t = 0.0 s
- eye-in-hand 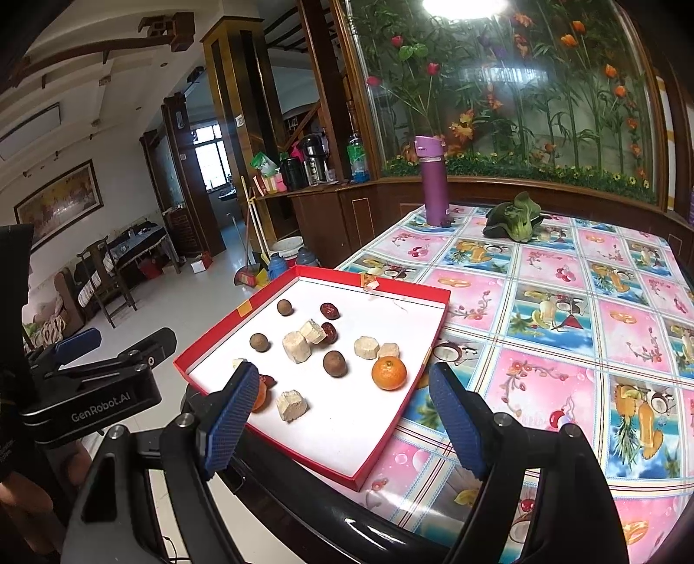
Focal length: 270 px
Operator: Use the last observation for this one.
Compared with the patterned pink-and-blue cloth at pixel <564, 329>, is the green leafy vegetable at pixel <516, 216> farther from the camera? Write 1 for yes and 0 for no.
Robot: 1
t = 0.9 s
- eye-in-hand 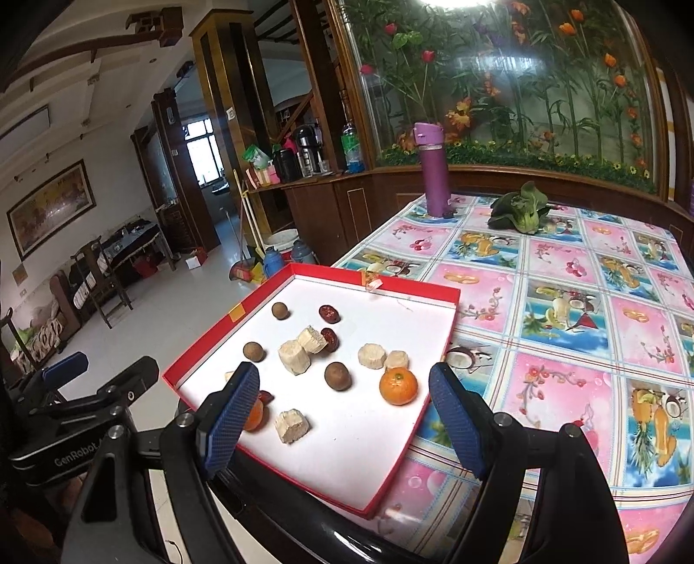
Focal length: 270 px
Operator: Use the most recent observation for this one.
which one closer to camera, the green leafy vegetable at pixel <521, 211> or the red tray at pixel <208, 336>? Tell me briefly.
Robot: Pretty sure it's the red tray.
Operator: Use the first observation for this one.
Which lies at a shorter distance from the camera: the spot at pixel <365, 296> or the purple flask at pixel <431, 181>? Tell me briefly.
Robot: It looks like the spot at pixel <365, 296> is nearer.
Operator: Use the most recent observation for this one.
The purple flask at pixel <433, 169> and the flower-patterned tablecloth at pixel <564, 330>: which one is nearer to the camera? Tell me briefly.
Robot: That's the flower-patterned tablecloth.
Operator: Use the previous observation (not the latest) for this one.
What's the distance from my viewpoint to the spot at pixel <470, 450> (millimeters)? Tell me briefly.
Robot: About 68 millimeters.
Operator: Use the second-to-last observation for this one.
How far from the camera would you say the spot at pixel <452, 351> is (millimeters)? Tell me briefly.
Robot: Roughly 266 millimeters from the viewpoint.
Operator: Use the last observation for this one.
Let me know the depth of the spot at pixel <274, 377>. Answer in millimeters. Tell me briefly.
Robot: Depth: 254 millimeters.
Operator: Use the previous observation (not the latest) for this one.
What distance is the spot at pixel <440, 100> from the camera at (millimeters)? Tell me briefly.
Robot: The depth is 1053 millimeters.
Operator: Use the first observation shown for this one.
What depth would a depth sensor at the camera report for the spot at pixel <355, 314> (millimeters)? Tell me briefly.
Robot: Close to 344 millimeters.
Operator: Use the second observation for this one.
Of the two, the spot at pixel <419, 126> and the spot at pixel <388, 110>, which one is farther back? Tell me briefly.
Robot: My answer is the spot at pixel <388, 110>.
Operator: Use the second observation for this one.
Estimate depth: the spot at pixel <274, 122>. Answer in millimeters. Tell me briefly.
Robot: It's roughly 1818 millimeters from the lens.
